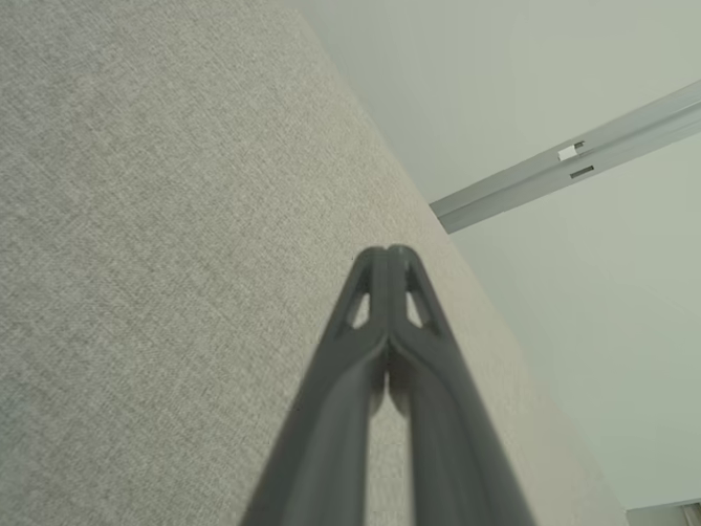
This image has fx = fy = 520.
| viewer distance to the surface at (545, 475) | 45.5cm. |
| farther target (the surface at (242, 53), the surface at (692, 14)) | The surface at (692, 14). |
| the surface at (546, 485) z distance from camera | 44.8cm. |
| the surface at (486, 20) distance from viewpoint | 63.5cm. |
